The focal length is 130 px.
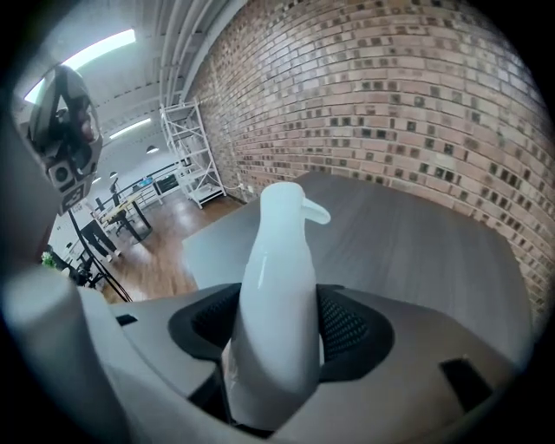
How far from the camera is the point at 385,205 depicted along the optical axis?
0.411 metres

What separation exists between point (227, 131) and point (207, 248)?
1694 mm

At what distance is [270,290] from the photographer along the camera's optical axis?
73 mm

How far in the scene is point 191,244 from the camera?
1.282ft

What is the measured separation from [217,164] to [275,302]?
266.7 cm

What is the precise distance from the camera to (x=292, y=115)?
77.7 cm

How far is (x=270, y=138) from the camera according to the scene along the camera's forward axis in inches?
40.61

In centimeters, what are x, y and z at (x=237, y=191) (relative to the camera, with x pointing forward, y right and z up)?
(212.0, -69.7, 45.4)

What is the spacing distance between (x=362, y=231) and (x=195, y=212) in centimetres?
269.8

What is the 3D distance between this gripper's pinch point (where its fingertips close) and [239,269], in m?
0.221

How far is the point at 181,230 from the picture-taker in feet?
6.196

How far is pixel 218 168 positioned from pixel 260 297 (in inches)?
104.97

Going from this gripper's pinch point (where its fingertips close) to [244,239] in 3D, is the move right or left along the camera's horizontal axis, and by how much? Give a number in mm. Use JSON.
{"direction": "left", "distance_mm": 96}

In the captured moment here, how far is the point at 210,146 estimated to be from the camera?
210.5 centimetres

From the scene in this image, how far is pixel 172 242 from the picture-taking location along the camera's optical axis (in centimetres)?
166.2

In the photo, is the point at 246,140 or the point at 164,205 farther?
the point at 164,205

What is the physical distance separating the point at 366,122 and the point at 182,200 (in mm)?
3837

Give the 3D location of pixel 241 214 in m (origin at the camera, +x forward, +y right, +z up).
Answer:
(0.499, -0.145, 0.013)

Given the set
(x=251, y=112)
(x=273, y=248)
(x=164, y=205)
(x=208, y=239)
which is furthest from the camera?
(x=164, y=205)

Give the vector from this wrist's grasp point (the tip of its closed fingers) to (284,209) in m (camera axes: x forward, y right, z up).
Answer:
(0.000, 0.012, 0.060)

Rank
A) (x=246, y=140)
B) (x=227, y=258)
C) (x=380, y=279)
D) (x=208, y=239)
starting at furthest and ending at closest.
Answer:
(x=246, y=140) → (x=208, y=239) → (x=227, y=258) → (x=380, y=279)

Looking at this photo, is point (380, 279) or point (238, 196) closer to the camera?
point (380, 279)

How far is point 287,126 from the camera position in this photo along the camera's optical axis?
2.806 feet

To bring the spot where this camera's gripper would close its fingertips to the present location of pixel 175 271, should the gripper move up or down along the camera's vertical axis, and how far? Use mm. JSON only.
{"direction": "down", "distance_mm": 578}

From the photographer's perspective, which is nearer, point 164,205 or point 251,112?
point 251,112

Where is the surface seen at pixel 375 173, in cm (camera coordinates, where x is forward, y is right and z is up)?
(61.0, 54.3, 25.3)

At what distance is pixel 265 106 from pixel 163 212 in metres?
3.397
